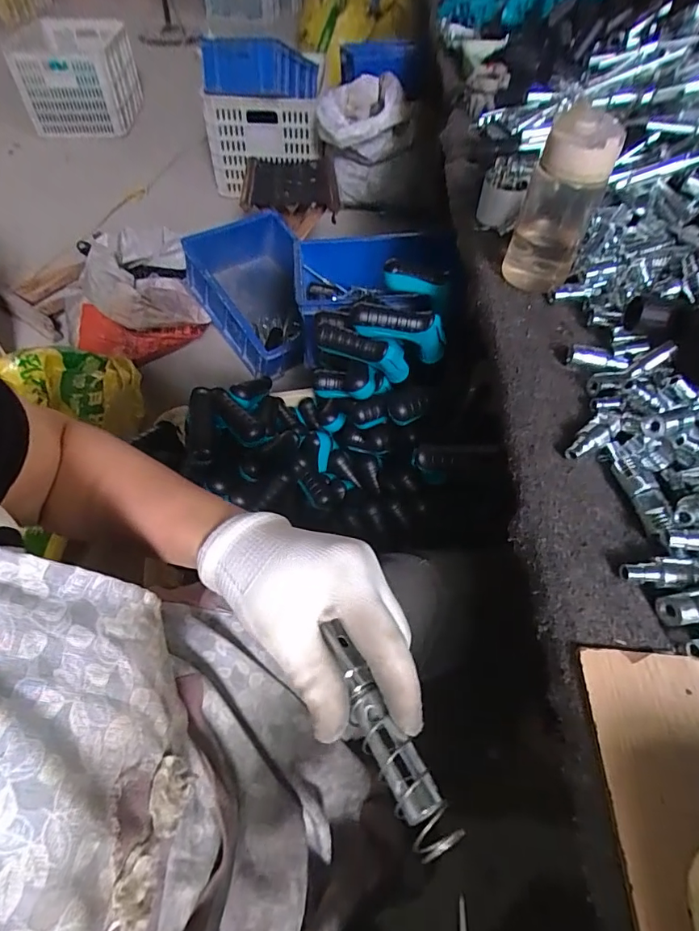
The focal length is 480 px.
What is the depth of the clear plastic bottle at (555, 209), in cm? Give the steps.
Edges: (600, 108), (522, 290)
Actual size ~ 20.0 cm
Size in pixels = sqrt((600 - 522)**2 + (290 - 108)**2) = 198 px
Depth = focal length * actual size / size in pixels = 480 * 20.0 / 198 = 48.5 cm
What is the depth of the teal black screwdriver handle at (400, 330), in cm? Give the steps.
Edges: (350, 325), (445, 339)
Actual size ~ 12.7 cm
Size in pixels = sqrt((445 - 350)**2 + (339 - 325)**2) = 96 px
Depth = focal length * actual size / size in pixels = 480 * 12.7 / 96 = 63.5 cm
